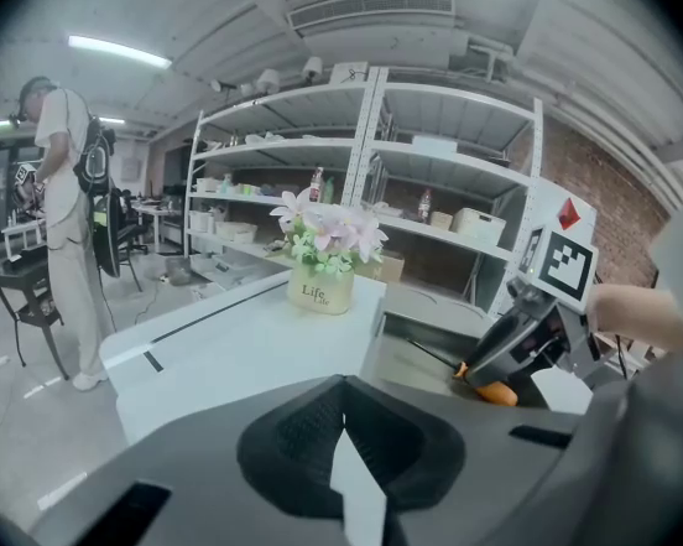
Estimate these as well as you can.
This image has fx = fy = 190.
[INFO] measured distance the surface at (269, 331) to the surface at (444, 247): 1.6 m
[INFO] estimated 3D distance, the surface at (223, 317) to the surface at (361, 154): 1.1 m
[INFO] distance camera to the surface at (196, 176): 1.8 m
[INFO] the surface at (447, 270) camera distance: 1.5 m
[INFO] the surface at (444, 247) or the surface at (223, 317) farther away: The surface at (444, 247)
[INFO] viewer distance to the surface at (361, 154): 1.0 m
